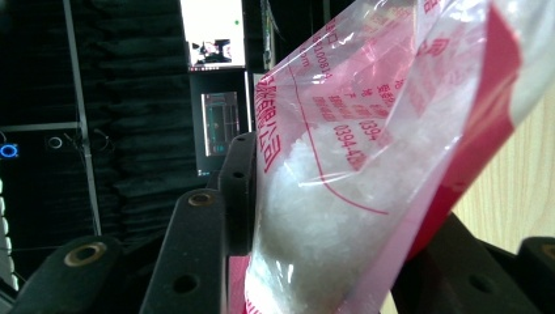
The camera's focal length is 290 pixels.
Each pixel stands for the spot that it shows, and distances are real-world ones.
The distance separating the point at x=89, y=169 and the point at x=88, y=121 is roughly 1 ft.
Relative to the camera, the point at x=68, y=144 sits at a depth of 6 ft.
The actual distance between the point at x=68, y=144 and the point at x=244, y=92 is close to 4 ft.
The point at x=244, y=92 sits 5 ft from the camera.
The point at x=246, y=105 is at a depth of 5 ft.
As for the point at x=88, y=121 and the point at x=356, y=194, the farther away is the point at x=88, y=121.
